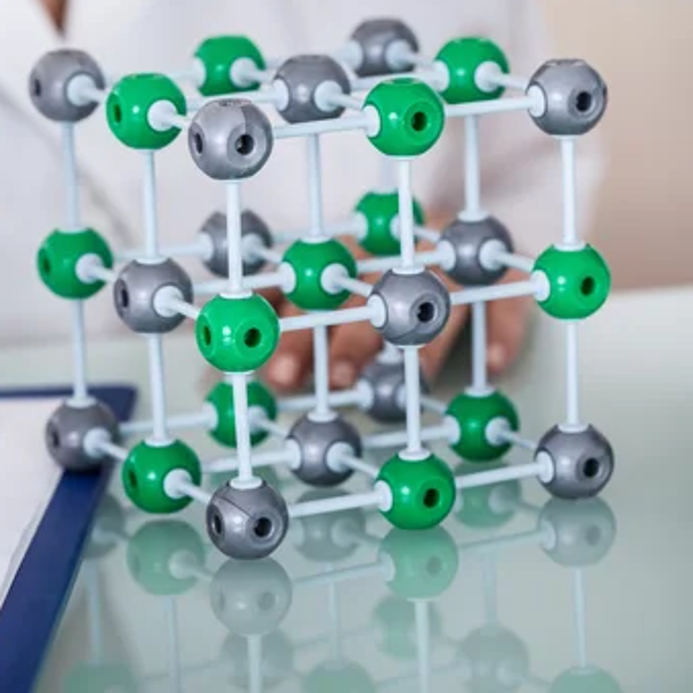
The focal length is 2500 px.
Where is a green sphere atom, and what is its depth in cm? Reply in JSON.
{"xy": [418, 491], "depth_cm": 73.4}
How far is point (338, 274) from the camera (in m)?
0.749
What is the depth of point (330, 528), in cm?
75.6
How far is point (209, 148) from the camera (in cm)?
67.1
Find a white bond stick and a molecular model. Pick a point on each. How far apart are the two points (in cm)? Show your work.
White bond stick: at (242, 432), depth ≈ 70.3 cm
Molecular model: at (319, 276), depth ≈ 74.8 cm
Gap in the image plane ≈ 5.1 cm
Depth gap = 74.8 - 70.3 = 4.5 cm
Straight-line distance = √(gap in the image plane² + depth gap²) = √(5.1² + 4.5²) = 6.8 cm
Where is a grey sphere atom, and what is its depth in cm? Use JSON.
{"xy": [246, 520], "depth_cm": 71.0}
